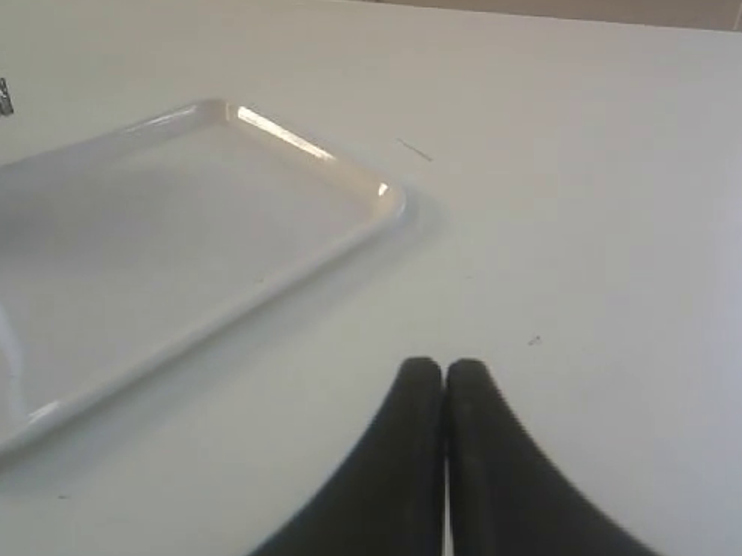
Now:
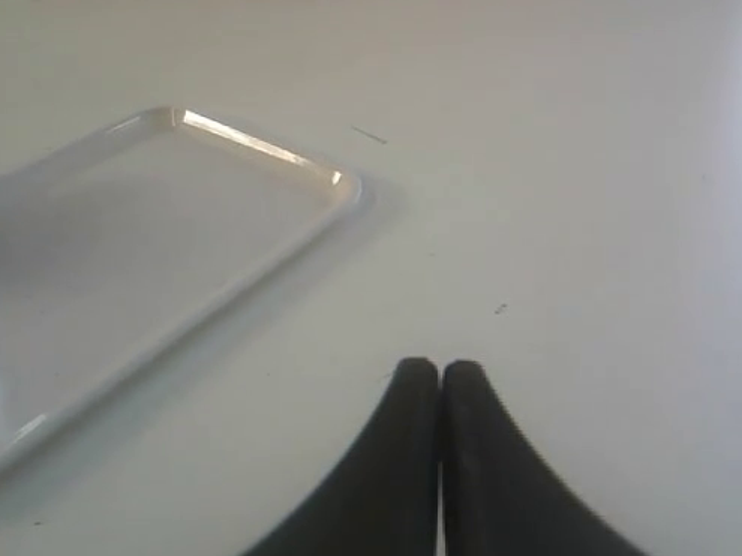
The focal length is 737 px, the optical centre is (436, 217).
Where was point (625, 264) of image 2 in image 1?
[662, 310]
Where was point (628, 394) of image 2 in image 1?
[656, 442]
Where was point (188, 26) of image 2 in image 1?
[246, 22]
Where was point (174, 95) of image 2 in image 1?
[228, 89]
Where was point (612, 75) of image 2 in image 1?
[660, 118]
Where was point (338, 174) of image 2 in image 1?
[384, 186]
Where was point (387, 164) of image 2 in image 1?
[431, 181]
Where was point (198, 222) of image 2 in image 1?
[243, 218]
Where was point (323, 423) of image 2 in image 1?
[351, 432]
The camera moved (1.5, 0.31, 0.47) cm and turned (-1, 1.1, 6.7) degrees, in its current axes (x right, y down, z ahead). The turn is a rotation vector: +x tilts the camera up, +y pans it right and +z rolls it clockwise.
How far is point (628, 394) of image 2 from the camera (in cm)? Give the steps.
Same point in image 1: (656, 442)
Lens distortion: small
Corrected for the turn = (656, 442) rotated by (1, -1.1, -6.7) degrees = (663, 401)
Parallax in x = 663 − 628 = 35 px
Pixels from centre = 663 − 436 = 227 px
Depth = (focal length × move right − pixels from centre × move ahead) / parallax = (737 × 1.5 − 227 × 0.47) / 35 = (1105.5 − 106.69) / 35 = 998.81 / 35 = 28.5 cm
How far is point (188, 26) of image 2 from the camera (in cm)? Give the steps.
Same point in image 1: (246, 22)
Lens distortion: small
Corrected for the turn = (246, 22) rotated by (1, -1.1, -6.7) degrees = (207, 32)
Parallax in x = 207 − 188 = 19 px
Pixels from centre = 207 − 436 = -229 px
Depth = (focal length × move right − pixels from centre × move ahead) / parallax = (737 × 1.5 − (-229) × 0.47) / 19 = (1105.5 − (-107.63)) / 19 = 1213.13 / 19 = 63.8 cm
